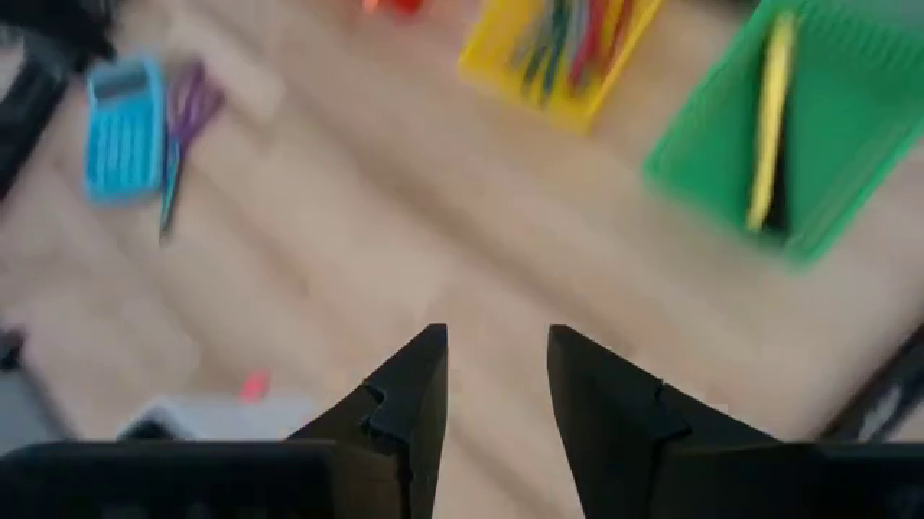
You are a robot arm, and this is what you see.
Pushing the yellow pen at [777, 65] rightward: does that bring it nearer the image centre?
no
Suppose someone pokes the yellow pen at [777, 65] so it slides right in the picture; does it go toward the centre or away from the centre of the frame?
away from the centre
